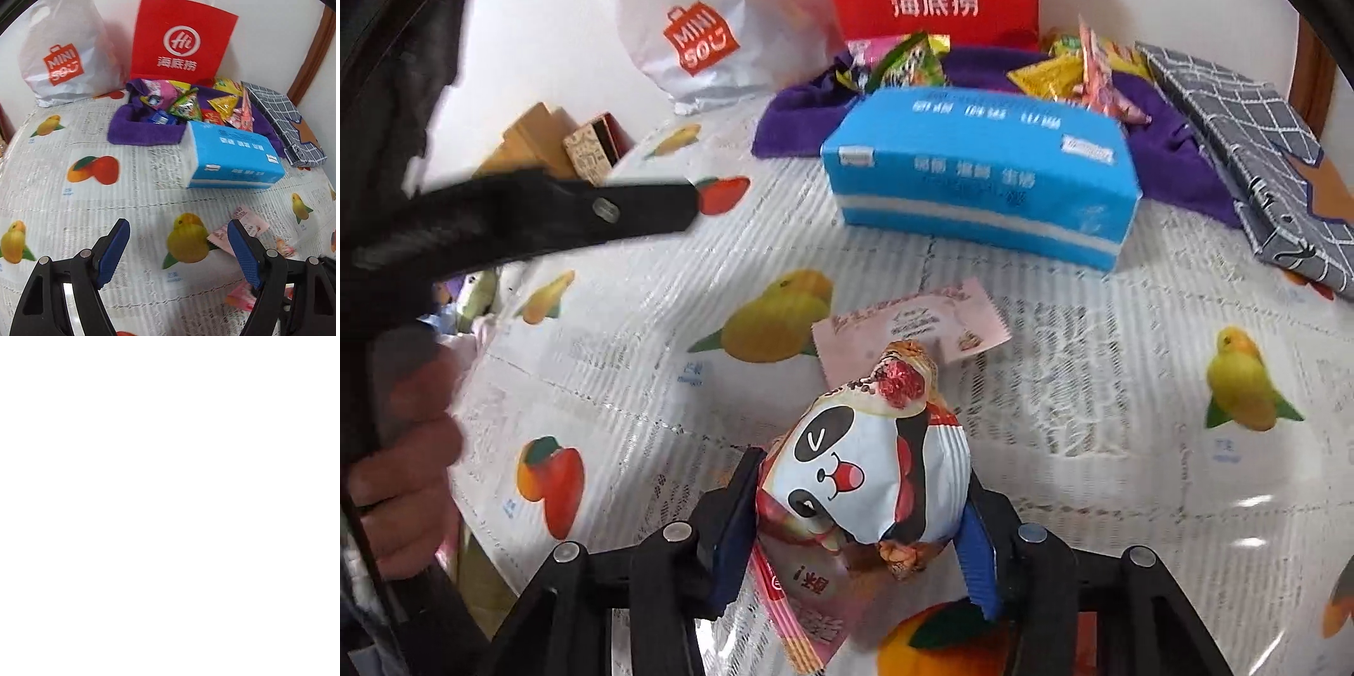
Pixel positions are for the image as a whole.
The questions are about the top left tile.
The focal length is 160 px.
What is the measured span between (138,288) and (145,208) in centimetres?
9.7

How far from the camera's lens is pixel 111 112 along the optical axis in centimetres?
30.5

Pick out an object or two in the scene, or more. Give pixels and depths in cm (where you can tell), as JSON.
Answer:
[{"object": "purple towel", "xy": [140, 129], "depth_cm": 23.5}, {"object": "red paper bag", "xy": [181, 41]}]

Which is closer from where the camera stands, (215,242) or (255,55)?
(215,242)

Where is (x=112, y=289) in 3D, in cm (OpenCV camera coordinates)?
(-6.0, 12.3, 12.1)

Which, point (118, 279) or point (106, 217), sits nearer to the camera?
point (118, 279)

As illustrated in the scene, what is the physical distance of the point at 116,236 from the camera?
0.284ft

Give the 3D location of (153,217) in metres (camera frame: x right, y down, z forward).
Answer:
(-0.018, 0.059, 0.184)

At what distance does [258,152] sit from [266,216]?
0.337 ft

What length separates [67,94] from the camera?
0.297 meters

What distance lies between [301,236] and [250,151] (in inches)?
7.28

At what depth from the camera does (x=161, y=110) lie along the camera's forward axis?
11.24 inches

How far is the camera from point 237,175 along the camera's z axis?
0.195 metres

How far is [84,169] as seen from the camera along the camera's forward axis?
209mm

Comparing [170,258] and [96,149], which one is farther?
[96,149]

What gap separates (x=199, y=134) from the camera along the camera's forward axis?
0.203 meters

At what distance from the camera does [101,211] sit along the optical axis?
17.7cm

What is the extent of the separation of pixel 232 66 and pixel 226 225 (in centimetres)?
52.7
